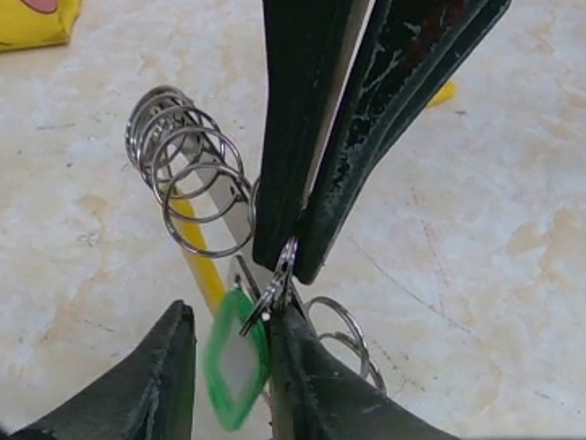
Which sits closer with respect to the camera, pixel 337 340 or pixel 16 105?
pixel 337 340

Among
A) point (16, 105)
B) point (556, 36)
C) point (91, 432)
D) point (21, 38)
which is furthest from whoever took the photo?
point (556, 36)

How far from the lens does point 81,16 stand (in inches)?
18.93

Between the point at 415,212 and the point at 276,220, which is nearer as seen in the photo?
the point at 276,220

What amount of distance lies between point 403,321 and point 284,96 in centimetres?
22.3

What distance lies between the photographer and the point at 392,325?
1.012 ft

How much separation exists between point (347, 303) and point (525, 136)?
17.4 centimetres

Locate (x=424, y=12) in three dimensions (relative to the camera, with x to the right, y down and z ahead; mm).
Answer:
(18, -29, 92)

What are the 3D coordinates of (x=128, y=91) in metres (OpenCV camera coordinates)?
(-0.111, -0.087, 0.420)

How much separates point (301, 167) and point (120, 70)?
0.359 meters

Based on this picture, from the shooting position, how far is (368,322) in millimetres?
308

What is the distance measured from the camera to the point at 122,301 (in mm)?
308

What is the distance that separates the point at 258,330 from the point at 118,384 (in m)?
0.047

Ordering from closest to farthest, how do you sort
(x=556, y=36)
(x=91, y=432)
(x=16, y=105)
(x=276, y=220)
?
(x=91, y=432) < (x=276, y=220) < (x=16, y=105) < (x=556, y=36)

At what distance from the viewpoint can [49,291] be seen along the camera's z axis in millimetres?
309

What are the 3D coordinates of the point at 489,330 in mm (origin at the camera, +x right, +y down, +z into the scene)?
(93, 53, 310)

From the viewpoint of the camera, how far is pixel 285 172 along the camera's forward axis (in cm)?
11.3

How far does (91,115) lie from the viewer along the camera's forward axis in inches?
15.86

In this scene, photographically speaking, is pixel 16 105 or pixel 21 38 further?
pixel 21 38

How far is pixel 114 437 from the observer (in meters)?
0.071

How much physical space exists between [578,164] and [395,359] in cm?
18.3

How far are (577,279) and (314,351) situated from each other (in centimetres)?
26.3

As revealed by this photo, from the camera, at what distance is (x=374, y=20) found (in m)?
0.095
